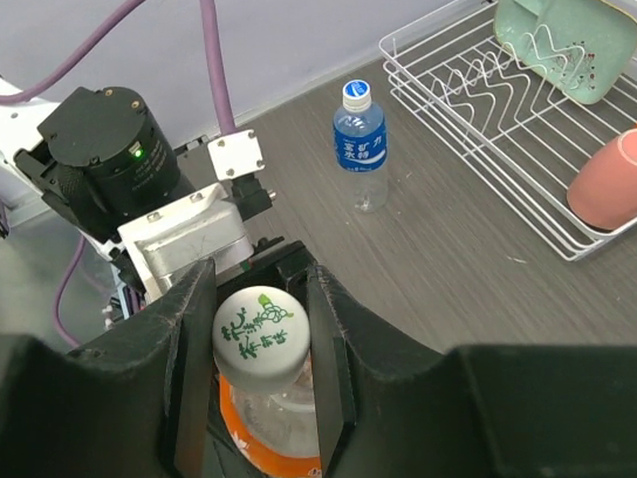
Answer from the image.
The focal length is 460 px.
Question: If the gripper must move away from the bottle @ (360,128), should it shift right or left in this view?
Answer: left

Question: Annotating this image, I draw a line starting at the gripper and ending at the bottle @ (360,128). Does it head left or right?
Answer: right

